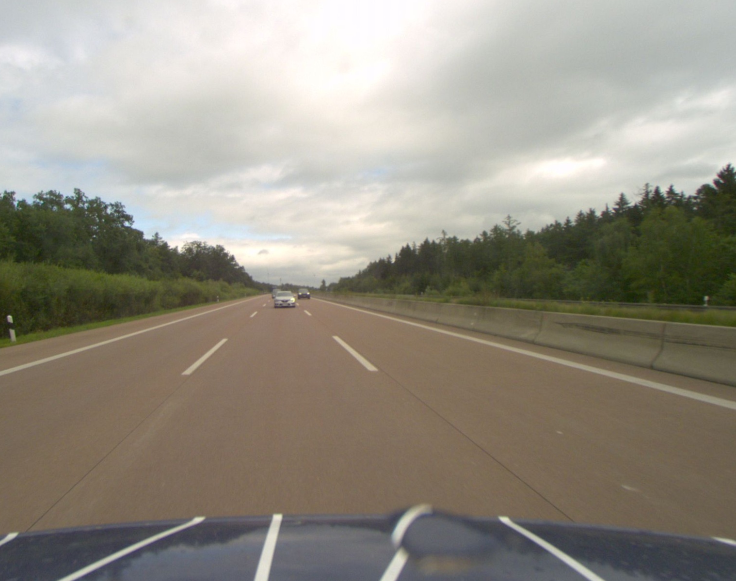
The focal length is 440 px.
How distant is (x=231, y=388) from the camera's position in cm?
724

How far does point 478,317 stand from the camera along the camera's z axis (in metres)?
15.6

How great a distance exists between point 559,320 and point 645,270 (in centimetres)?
5182

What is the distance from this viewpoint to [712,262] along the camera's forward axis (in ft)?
168

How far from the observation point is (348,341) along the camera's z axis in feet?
44.9

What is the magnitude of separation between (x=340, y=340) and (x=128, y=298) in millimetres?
24940

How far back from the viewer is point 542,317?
12.2 metres

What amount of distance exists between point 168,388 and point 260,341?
6472mm

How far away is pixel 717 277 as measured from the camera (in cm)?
5220

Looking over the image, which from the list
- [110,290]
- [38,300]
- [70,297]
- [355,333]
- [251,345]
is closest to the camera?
[251,345]

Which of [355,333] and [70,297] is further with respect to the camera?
[70,297]

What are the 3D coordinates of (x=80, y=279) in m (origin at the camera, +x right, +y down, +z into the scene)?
(-17.77, -0.67, 24.17)

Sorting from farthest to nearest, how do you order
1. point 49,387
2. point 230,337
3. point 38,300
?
point 38,300 > point 230,337 > point 49,387

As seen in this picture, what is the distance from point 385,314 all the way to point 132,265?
63.8 m

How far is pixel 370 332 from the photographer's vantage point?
16.1m

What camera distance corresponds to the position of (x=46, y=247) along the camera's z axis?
4926 centimetres

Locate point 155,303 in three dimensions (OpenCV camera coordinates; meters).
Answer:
(-20.09, 1.17, 38.27)

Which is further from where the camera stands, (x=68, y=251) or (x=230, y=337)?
(x=68, y=251)

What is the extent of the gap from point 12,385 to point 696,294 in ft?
189

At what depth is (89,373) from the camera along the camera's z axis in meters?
8.39

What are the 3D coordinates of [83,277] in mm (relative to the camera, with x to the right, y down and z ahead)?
(-17509, -790, 24087)

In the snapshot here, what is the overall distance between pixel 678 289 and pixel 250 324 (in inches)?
1954
